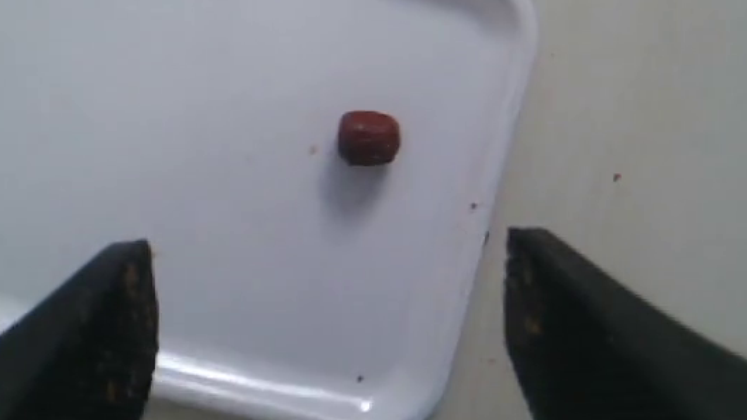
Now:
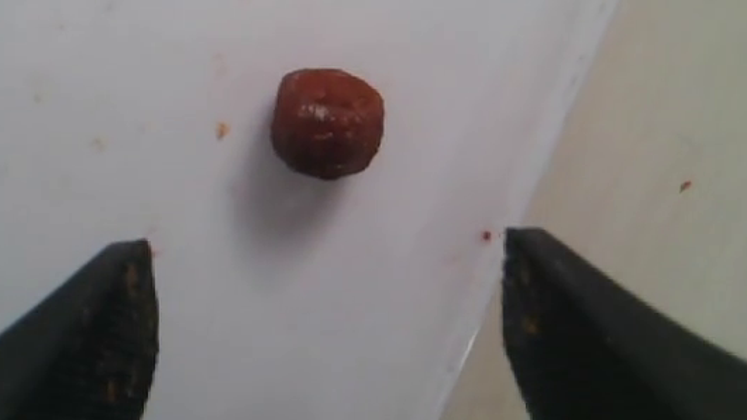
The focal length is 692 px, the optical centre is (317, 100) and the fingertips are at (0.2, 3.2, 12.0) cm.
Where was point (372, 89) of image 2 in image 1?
[393, 119]
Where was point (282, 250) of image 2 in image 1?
[350, 218]
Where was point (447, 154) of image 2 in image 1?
[445, 158]
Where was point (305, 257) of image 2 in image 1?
[363, 223]
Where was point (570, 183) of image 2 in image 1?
[528, 175]
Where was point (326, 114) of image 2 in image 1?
[363, 127]
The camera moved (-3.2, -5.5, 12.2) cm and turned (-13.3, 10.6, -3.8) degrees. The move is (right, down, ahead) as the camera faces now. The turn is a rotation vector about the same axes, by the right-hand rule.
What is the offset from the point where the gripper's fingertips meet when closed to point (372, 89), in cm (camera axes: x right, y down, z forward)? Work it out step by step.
Match in image 1: (393, 119)
Lens distortion: small
With the camera's turn undone = (393, 119) rotated by (13.3, -10.6, 3.8) degrees = (268, -43)
Parallax in y = -43 - 89 = -132 px
Pixels from centre = -43 - 100 = -143 px
Depth = (focal length * move down - pixels from centre * move ahead) / parallax = (692 * (-5.5) - (-143) * 12.2) / (-132) = (-3806 - (-1744.6)) / (-132) = -2061.4 / (-132) = 15.6 cm
Right of the camera = (x - centre x) * depth / focal length = (372 - 317) * 15.6 / 692 = 1.2 cm
Down from the camera = (y - centre y) * depth / focal length = (89 - 100) * 15.6 / 692 = -0.2 cm
From the fingertips = (right, down, depth) - fingertips = (1.2, -0.2, 15.6) - (0.2, 3.2, 12.0) = (1.0, -3.4, 3.6) cm
Between the fingers? no
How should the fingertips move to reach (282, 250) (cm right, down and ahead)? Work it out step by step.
Match in image 1: (350, 218)
Lens distortion: small
With the camera's turn undone = (350, 218) rotated by (13.3, -10.6, 3.8) degrees = (219, 54)
Parallax in y = 54 - 250 = -196 px
Pixels from centre = 54 - 100 = -46 px
Depth = (focal length * move down - pixels from centre * move ahead) / parallax = (692 * (-5.5) - (-46) * 12.2) / (-196) = (-3806 - (-561.2)) / (-196) = -3244.8 / (-196) = 16.6 cm
Right of the camera = (x - centre x) * depth / focal length = (282 - 317) * 16.6 / 692 = -0.8 cm
Down from the camera = (y - centre y) * depth / focal length = (250 - 100) * 16.6 / 692 = 3.6 cm
From the fingertips = (right, down, depth) - fingertips = (-0.8, 3.6, 16.6) - (0.2, 3.2, 12.0) = (-1.0, 0.4, 4.6) cm
Between the fingers? no
